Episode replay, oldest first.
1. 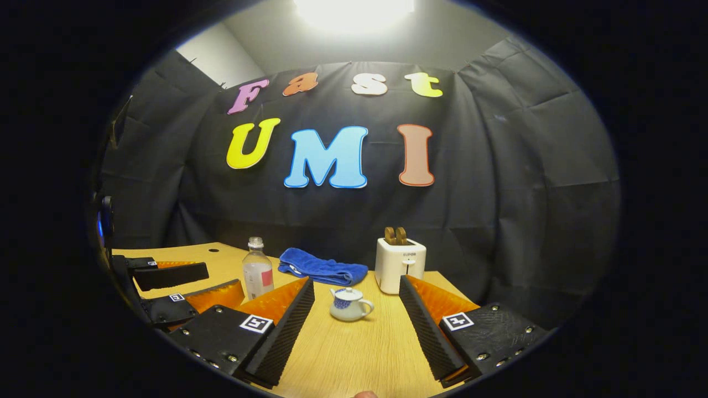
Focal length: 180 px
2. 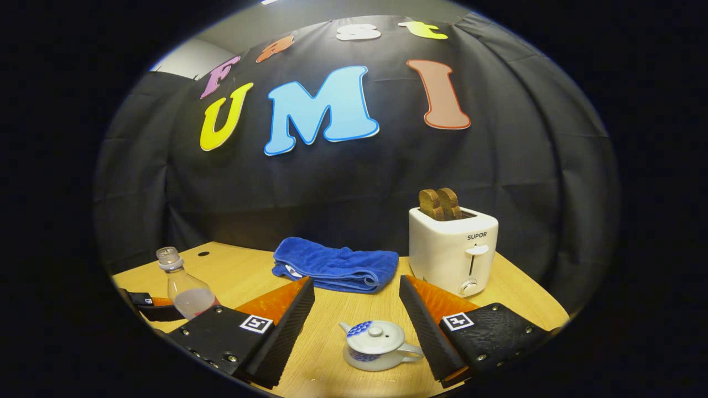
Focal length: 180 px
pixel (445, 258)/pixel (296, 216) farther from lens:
pixel (296, 216)
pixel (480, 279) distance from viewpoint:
21 centimetres
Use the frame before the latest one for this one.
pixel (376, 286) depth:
51 centimetres
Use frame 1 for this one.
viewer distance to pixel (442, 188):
67 centimetres
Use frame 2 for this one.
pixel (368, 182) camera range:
46 centimetres
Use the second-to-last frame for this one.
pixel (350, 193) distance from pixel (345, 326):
53 centimetres
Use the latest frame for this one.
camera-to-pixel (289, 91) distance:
45 centimetres
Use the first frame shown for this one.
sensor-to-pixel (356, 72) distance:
77 centimetres
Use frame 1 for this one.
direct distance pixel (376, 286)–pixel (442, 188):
50 centimetres
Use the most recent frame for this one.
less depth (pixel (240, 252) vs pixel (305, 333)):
pixel (305, 333)
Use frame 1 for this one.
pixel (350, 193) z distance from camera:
69 centimetres
